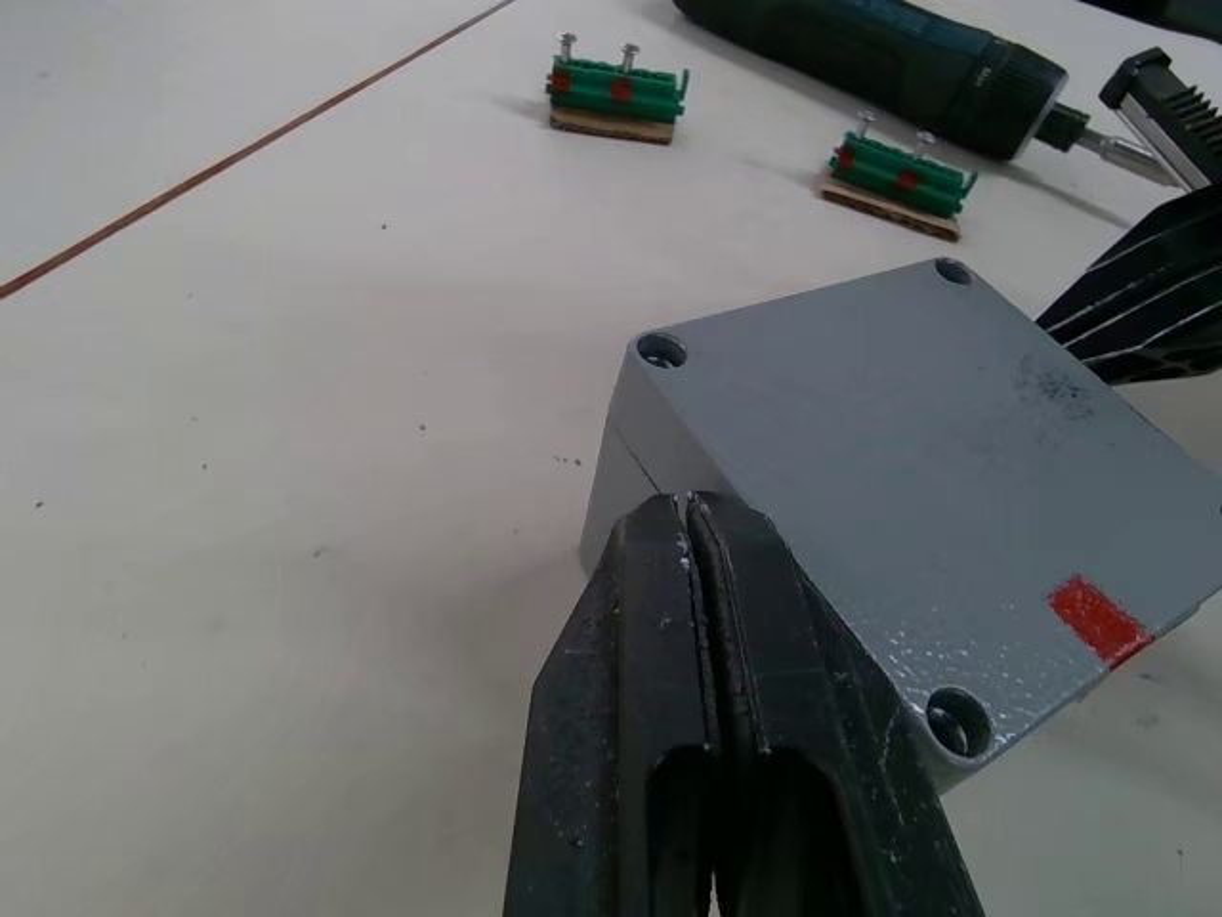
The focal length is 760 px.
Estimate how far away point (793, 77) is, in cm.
30.8
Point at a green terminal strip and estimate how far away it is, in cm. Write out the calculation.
Position in the image: (927, 186)
Endpoints: (834, 155), (964, 197)
Size in pixels = sqrt((964 - 834)^2 + (197 - 155)^2) = 137 px
Real size: about 4.6 cm
Depth = focal length * real size / size in pixels = 760 * 4.6 / 137 = 25.5 cm
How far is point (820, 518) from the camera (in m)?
0.102
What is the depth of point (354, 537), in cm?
14.2
